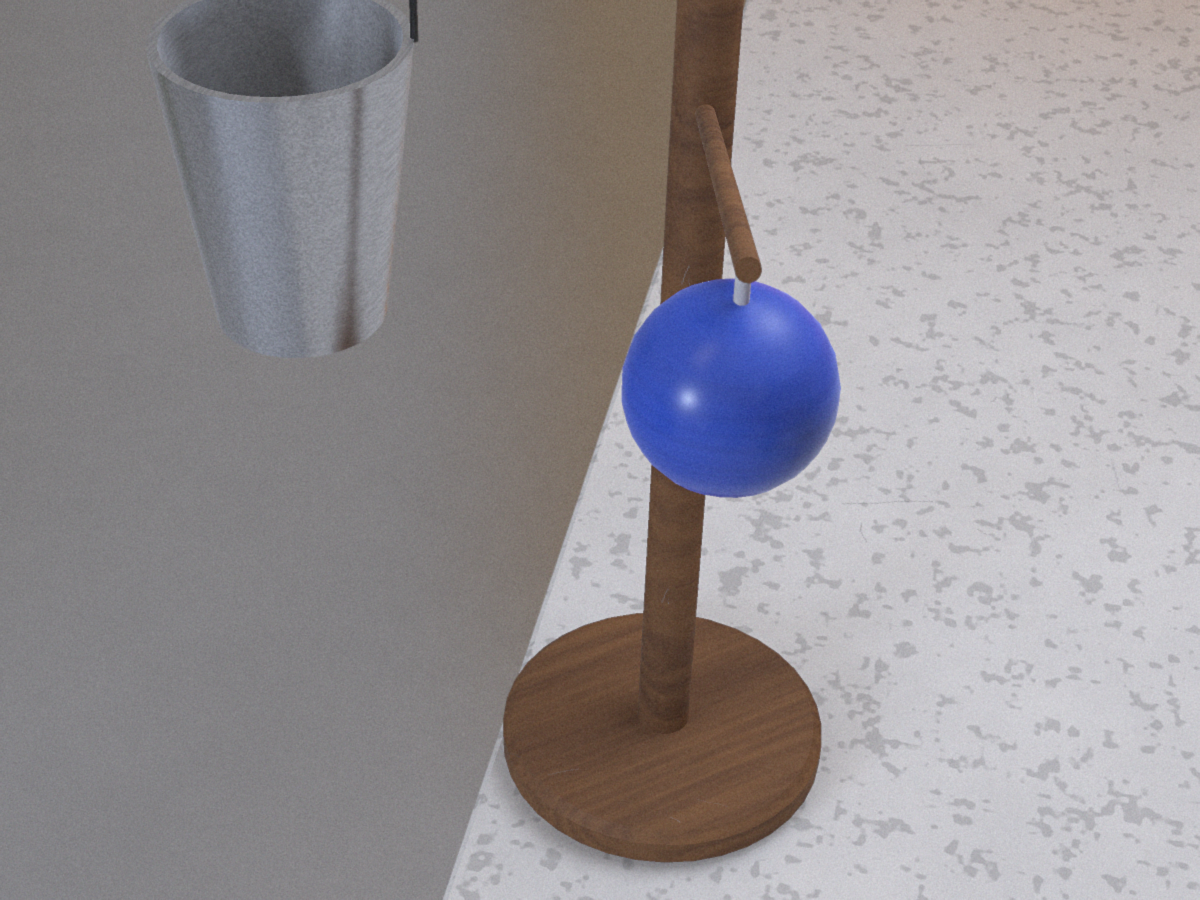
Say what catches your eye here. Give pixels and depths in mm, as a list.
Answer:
- ball (730,389): 373 mm

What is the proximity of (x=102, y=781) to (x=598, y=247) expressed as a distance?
0.824 m

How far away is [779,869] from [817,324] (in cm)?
27.7

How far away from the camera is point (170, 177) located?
2152 millimetres

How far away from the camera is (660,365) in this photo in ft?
1.243

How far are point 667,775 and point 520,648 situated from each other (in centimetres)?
97.9

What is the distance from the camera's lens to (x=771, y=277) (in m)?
0.877

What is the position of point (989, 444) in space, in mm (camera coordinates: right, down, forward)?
(152, -2, 788)

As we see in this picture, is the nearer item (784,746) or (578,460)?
(784,746)

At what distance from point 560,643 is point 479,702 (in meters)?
0.894

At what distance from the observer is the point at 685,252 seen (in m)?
0.531

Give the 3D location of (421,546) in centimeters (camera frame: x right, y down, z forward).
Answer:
(-15.0, 8.1, 169.6)

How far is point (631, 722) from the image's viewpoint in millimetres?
646

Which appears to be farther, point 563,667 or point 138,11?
point 138,11

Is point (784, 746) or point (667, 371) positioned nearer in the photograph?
point (667, 371)

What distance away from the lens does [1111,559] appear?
73.7cm

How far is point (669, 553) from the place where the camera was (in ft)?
1.954

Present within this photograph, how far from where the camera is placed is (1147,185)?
947mm
